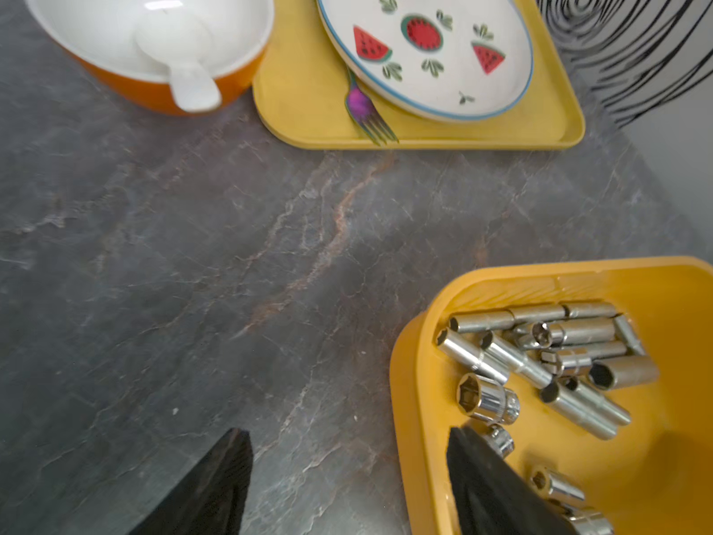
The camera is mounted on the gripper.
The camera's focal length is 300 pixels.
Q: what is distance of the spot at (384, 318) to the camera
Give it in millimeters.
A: roughly 201 millimeters
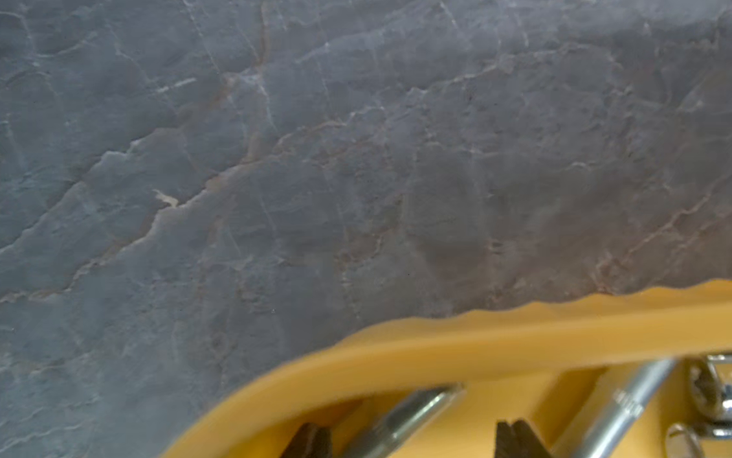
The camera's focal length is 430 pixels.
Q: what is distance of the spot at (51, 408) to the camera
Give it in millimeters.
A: roughly 137 millimeters
